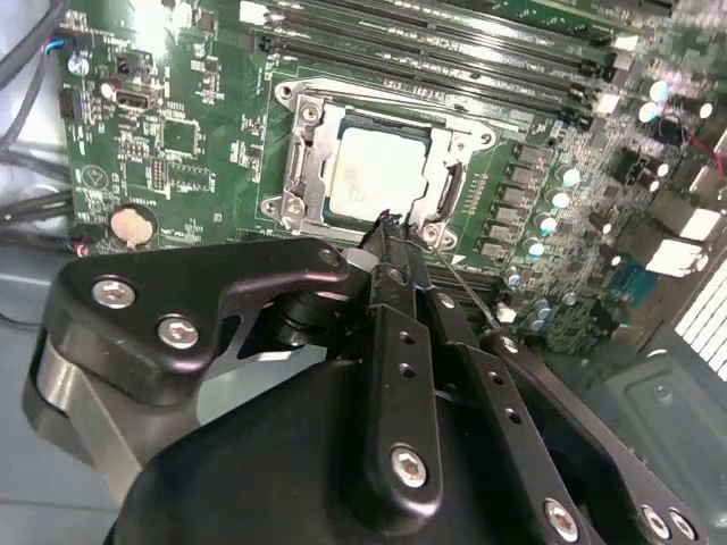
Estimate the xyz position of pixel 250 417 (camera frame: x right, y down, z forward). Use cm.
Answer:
(-1.7, 2.2, 6.7)

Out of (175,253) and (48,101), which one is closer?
(175,253)

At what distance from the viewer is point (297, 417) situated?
0.07 metres

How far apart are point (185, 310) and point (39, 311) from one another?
0.20 meters

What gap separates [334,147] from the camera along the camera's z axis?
20.4cm

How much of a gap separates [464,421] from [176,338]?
54 mm

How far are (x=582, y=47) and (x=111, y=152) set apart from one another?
0.21m

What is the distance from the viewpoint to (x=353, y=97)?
7.76 inches

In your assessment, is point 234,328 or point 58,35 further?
point 58,35

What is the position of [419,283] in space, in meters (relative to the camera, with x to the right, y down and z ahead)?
(0.017, 0.004, 0.131)

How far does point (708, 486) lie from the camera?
174mm

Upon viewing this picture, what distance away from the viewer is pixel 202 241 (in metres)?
0.24

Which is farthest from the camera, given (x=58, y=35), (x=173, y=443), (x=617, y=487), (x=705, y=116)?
(x=705, y=116)

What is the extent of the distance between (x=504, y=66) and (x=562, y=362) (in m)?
0.18

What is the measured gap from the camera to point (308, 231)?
23.1cm

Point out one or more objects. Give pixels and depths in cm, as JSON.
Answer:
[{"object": "cpu cover", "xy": [303, 158], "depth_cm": 20.8}]

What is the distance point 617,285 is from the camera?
0.839 feet

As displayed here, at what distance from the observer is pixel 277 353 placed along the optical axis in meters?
0.11
